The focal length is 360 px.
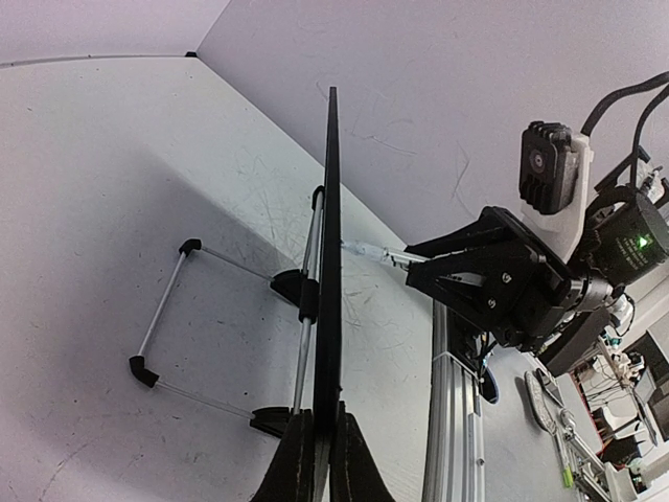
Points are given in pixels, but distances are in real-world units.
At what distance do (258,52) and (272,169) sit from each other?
32.4 centimetres

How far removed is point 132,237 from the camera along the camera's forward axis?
29.5 cm

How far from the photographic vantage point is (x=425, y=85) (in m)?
0.636

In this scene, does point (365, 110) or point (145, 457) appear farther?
point (365, 110)

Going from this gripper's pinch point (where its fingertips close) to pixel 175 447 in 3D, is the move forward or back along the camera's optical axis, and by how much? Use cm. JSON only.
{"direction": "forward", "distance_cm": 10.9}

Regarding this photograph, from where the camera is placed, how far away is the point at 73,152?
0.301 m

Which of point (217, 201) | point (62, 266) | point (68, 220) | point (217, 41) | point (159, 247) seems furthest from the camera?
point (217, 41)

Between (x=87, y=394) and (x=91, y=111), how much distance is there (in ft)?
1.124

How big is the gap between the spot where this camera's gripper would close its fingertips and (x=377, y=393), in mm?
311

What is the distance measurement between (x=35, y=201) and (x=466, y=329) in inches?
25.48

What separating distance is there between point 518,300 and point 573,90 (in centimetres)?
60.0

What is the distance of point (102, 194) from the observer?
30.0 cm

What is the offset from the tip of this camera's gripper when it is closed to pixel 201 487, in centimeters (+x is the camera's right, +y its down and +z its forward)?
(-8.5, 11.4, 9.9)

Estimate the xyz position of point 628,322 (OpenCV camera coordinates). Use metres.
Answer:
(1.882, 0.485, 1.614)

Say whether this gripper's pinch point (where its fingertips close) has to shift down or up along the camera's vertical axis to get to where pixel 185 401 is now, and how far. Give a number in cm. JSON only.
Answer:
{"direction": "down", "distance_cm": 6.4}

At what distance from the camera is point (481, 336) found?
0.599 metres

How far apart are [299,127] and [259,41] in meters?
0.216

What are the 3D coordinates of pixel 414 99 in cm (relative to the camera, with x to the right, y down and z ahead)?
(17.6, -28.6, 65.2)

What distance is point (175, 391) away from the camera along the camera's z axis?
232 millimetres

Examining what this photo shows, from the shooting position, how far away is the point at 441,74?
0.619m

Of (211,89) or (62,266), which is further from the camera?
(211,89)

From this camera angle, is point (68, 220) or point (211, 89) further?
point (211, 89)

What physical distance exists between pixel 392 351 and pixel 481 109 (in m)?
0.494

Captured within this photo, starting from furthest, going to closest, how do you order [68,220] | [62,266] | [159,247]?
[159,247] > [68,220] > [62,266]

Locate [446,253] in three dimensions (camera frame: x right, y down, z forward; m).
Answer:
(0.079, 0.006, 0.224)

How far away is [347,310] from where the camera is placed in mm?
448

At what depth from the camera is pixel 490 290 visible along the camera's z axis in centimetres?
22.0
